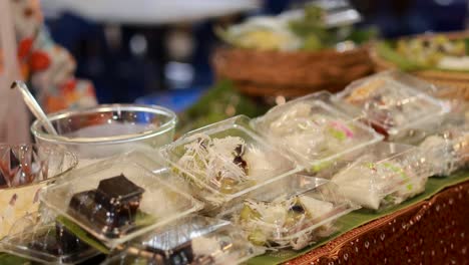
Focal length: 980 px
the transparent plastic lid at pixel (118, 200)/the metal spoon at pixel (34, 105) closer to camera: The transparent plastic lid.
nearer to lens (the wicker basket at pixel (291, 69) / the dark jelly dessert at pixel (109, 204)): The dark jelly dessert.
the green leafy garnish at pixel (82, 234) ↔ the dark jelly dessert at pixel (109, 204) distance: 4 cm.
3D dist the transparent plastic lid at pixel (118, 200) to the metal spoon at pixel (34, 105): 25 cm.
